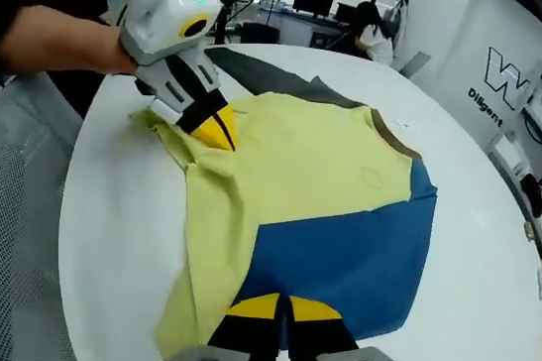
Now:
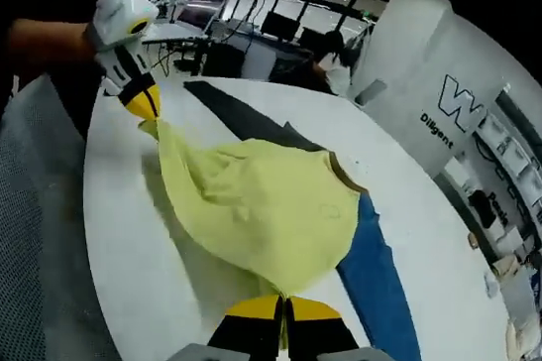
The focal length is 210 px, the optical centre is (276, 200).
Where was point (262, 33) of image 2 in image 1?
[295, 10]
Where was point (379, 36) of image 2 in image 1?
[416, 6]
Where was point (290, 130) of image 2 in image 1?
[320, 84]
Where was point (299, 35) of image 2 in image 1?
[335, 11]
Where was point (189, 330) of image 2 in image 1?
[142, 332]
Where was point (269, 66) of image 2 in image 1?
[306, 41]
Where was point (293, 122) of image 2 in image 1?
[324, 78]
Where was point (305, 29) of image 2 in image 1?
[340, 4]
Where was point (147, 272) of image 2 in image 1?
[107, 250]
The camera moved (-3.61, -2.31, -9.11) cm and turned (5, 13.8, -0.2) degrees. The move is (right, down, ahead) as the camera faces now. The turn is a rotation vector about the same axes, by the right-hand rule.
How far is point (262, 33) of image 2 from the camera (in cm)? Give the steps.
In image 1: (295, 10)
Lens distortion: too large to triangulate
Estimated depth ≈ 219.7 cm
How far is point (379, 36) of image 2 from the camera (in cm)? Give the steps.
In image 1: (416, 6)
Lens distortion: too large to triangulate
Estimated depth ≈ 170.3 cm
